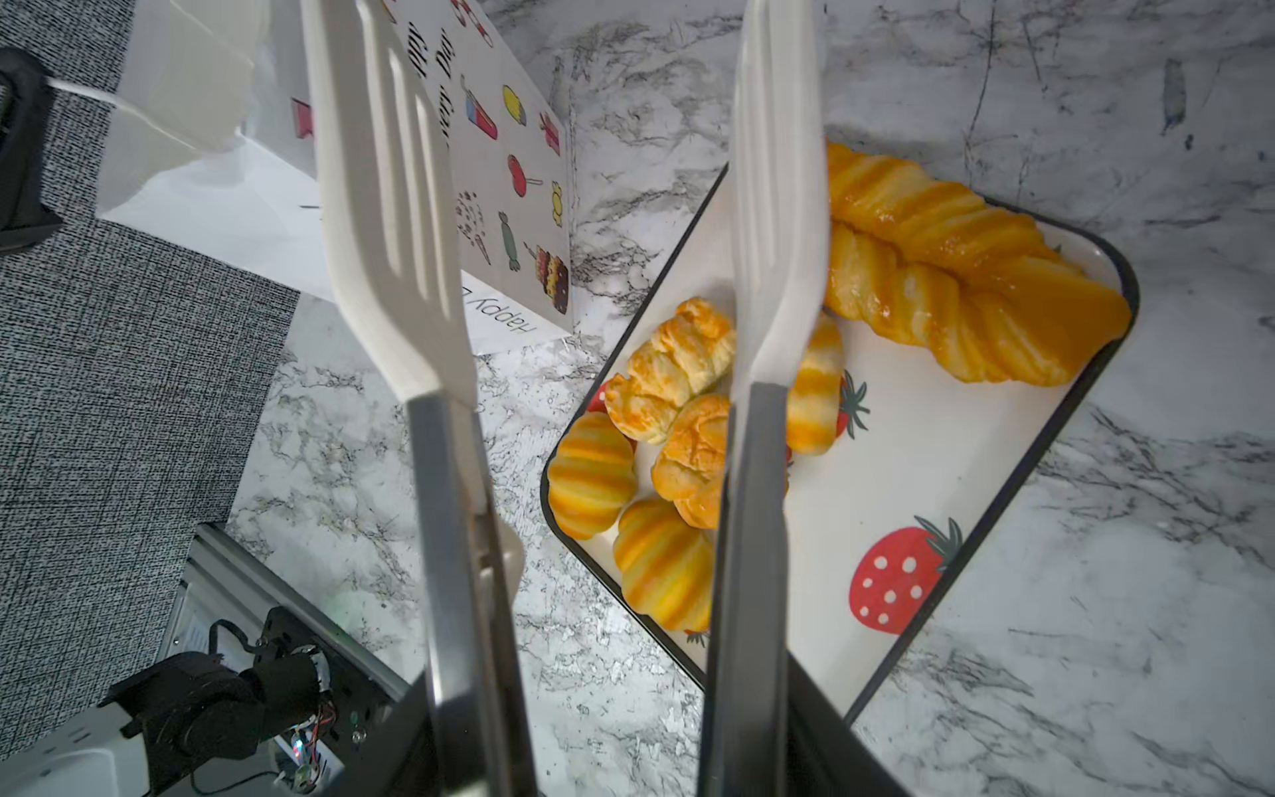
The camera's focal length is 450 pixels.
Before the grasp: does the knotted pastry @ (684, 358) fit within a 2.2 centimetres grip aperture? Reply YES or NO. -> NO
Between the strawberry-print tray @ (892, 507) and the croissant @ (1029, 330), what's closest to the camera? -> croissant
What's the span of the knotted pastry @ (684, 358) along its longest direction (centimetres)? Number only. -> 10.7
